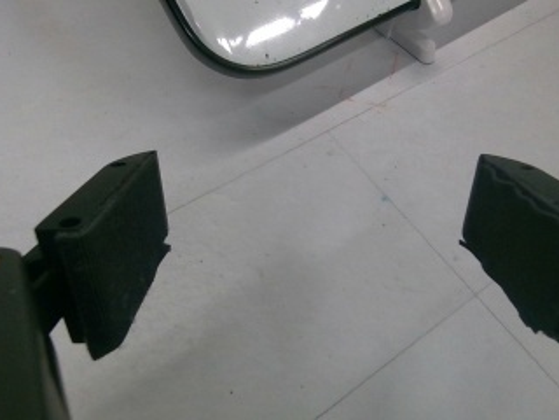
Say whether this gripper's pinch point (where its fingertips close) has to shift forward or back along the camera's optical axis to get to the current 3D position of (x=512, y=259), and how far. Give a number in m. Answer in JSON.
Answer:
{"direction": "back", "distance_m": 0.025}

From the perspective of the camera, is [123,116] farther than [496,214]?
Yes

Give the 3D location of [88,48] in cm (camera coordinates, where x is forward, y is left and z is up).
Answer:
(21.2, 10.5, 8.9)

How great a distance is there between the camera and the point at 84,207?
0.245 feet

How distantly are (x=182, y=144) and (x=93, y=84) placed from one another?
2.57 inches

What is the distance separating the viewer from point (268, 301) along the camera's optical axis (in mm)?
138

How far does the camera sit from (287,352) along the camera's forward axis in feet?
0.424

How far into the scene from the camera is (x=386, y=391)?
4.79 inches

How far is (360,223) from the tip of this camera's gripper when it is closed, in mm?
53

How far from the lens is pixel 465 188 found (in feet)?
0.524

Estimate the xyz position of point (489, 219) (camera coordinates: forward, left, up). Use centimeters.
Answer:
(8.9, -5.0, -0.2)

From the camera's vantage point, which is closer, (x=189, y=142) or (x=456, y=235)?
(x=456, y=235)

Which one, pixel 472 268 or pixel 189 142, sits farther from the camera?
pixel 189 142

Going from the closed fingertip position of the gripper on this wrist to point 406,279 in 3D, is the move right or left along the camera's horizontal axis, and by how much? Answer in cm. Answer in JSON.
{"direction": "right", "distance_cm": 3.9}

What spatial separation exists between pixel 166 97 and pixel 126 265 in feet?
0.439

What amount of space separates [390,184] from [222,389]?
103 millimetres

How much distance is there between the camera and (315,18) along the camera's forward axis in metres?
0.159

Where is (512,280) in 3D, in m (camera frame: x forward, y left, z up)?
(0.083, -0.053, -0.016)

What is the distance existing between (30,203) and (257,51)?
114mm

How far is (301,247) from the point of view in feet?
0.488

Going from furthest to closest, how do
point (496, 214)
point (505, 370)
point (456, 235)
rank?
point (456, 235) → point (505, 370) → point (496, 214)

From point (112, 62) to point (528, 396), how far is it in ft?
0.777

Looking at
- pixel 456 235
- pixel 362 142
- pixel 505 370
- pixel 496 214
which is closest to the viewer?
pixel 496 214

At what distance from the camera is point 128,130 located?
182mm

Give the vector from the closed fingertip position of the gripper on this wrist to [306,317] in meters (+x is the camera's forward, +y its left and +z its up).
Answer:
(0.027, -0.001, -0.043)

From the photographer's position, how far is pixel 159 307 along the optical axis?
0.455 ft
